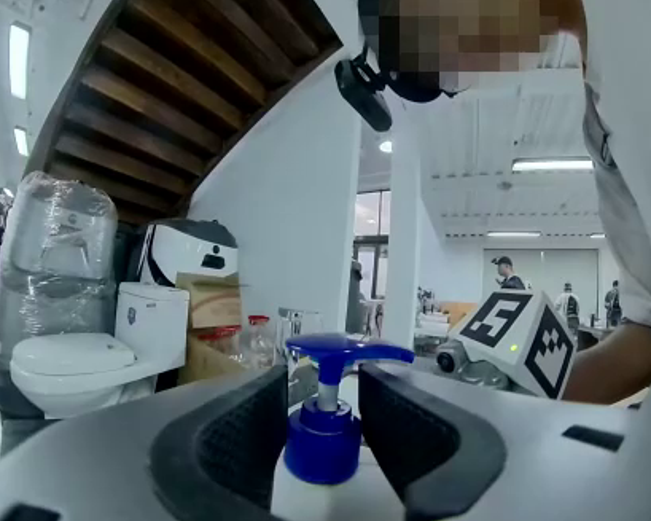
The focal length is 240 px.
spatial distance the point at (540, 270) to the point at (116, 145) (metres): 6.4
further back: the point at (285, 184) or the point at (537, 262): point at (537, 262)
sensor-to-point at (116, 145) distance (metres): 1.4
